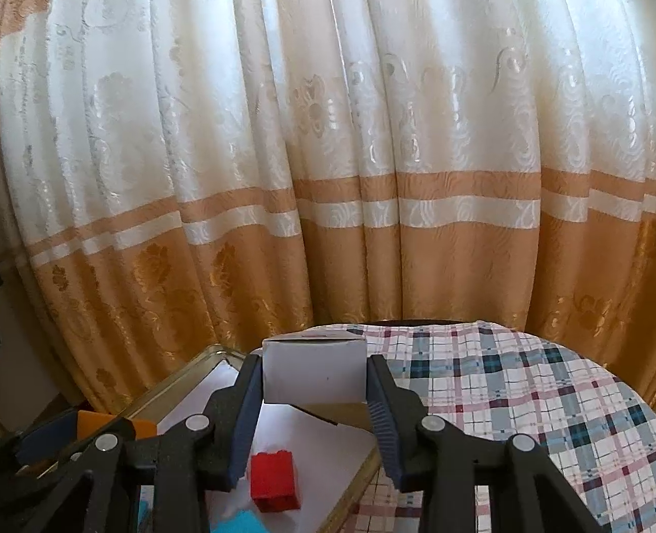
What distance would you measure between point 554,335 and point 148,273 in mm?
720

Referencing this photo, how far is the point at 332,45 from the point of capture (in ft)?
1.028

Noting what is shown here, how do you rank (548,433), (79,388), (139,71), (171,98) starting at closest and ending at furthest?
1. (548,433)
2. (171,98)
3. (139,71)
4. (79,388)

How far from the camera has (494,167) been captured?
0.314 meters

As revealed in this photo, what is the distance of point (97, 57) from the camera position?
349mm

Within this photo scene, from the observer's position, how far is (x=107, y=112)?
399 millimetres

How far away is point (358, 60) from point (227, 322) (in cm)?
42.7

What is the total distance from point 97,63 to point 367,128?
49.8 cm

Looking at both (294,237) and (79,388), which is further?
(79,388)

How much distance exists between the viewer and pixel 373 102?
329 millimetres

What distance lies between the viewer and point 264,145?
37.6cm

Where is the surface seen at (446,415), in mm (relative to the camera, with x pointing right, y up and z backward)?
(112, -137, -252)

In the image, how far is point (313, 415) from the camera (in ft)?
0.870

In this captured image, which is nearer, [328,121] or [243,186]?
[328,121]

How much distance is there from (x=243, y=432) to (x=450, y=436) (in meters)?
0.058

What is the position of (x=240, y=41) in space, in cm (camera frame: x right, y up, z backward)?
(-10.9, 29.5, -31.8)

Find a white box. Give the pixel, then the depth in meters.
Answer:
(315, 375), 0.110 meters

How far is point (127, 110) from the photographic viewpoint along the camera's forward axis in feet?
1.383
